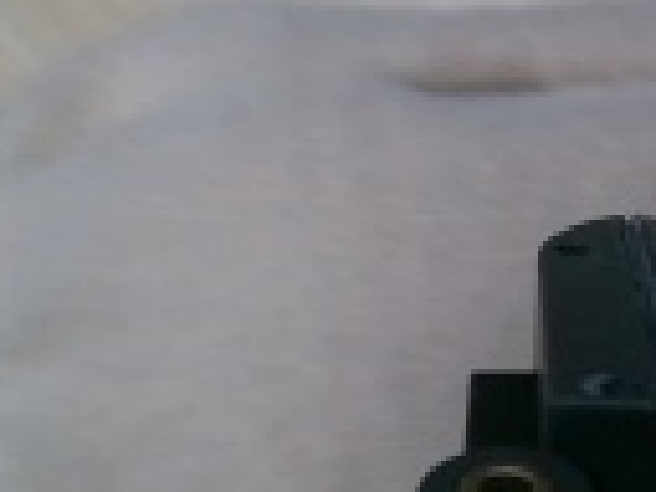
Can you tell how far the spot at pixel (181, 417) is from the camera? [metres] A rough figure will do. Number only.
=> 0.13
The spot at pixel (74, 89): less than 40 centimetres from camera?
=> yes
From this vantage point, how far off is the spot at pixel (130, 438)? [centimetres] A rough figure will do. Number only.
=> 14
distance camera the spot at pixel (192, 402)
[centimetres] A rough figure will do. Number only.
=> 13
